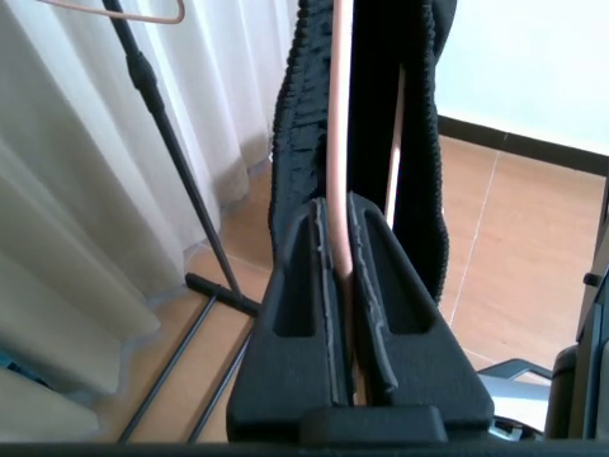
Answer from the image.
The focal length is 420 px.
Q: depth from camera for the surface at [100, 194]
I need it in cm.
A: 86.3
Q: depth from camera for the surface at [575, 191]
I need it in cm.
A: 138.0
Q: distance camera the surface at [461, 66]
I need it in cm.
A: 133.4
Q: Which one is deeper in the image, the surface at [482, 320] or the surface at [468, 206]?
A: surface at [468, 206]
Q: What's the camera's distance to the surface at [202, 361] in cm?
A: 116.1
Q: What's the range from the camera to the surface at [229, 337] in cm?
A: 119.5
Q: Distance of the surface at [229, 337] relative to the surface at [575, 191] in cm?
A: 122.8
